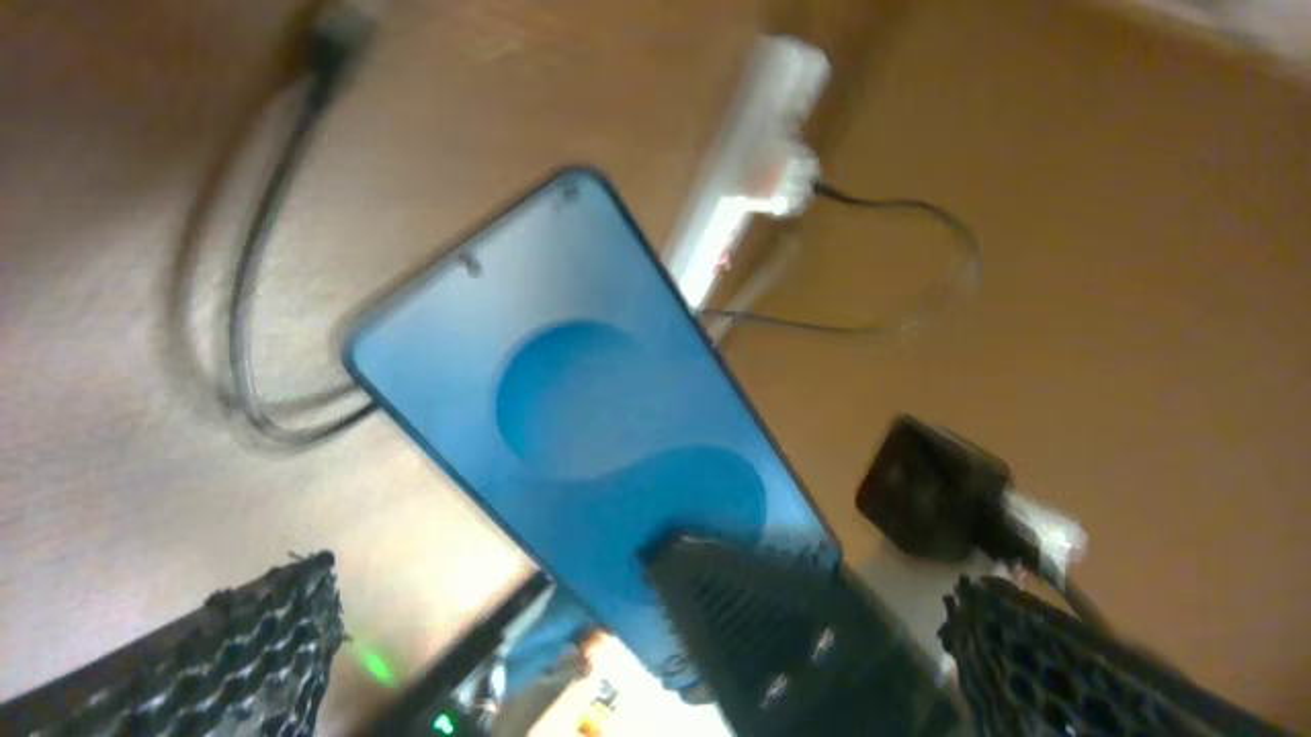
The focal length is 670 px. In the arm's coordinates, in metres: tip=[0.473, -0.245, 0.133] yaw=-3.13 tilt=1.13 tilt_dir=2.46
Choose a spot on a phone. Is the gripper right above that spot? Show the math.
Phone: at (535, 357)
Spot straight below the gripper: (36, 200)
Offset right in the image: about 0.040 m
Offset up in the image: about -0.043 m
Image right, in the arm's axes = (cos(yaw), sin(yaw)) = (cos(-3.13), sin(-3.13)) = (-1.000, -0.012)
Image up, in the arm's axes = (-sin(yaw), cos(yaw)) = (0.012, -1.000)
Move = offset right * image right + offset up * image up = 0.040 * (-1.000, -0.012) + (-0.043) * (0.012, -1.000) = (-0.041, 0.043) m
New position = tip + move = (0.473, -0.245) + (-0.041, 0.043) = (0.432, -0.202) m
Length of the move = sqrt((-0.041)^2 + 0.043^2) = 0.059 m
Lined up (within 0.02 m)? 0.059 >= 0.02, so no
